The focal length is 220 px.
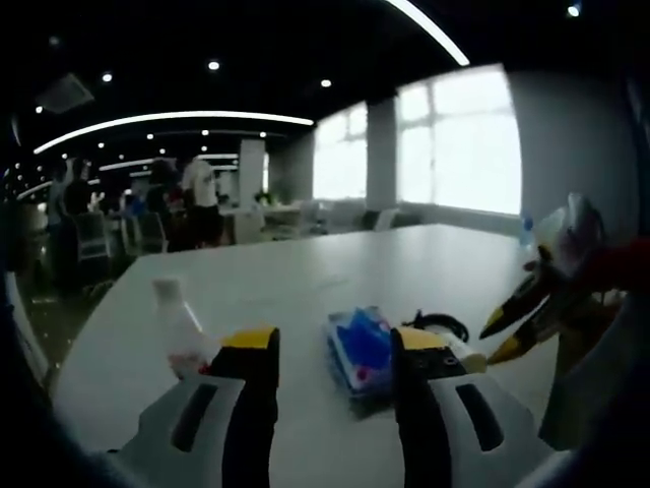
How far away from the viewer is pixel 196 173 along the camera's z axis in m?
2.102

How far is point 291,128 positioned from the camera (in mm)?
4989

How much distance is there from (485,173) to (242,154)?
5.409 metres

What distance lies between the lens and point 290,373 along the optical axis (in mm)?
257

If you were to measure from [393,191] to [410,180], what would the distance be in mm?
311

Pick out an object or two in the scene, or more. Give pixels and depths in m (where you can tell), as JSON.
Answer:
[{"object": "bottle", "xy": [178, 326], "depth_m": 0.144}, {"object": "cable", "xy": [437, 326]}, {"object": "desk", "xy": [305, 275], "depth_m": 0.647}, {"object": "blue packet", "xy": [360, 350], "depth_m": 0.270}]

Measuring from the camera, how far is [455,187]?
7.357 ft

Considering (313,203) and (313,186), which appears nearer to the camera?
(313,203)

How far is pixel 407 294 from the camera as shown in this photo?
1.686ft

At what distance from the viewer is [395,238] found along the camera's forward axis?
1.226 m

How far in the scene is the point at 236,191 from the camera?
531.2 centimetres

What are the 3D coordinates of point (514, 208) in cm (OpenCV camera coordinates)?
(187.9, -30.1, 164.6)

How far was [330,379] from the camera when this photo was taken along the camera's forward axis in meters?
0.249

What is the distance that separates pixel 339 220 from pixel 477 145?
6.511 ft

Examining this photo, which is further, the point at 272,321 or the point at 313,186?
the point at 313,186

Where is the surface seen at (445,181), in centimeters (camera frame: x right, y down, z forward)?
(137.5, -69.5, 234.7)

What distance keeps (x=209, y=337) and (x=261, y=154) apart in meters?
5.845

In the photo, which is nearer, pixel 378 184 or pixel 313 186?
pixel 378 184
